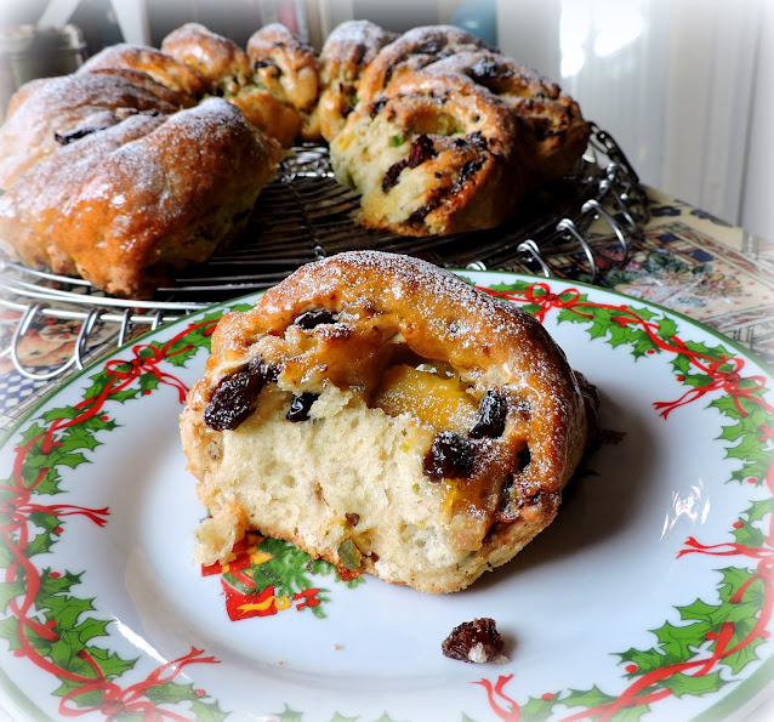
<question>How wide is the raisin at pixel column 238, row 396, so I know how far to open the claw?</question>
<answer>1.0 centimetres.</answer>
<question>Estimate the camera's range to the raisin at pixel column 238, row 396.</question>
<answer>26.2 centimetres.</answer>
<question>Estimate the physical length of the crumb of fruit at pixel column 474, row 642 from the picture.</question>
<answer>1.2 centimetres.</answer>
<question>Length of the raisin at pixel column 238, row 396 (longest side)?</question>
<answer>1.9 centimetres.</answer>
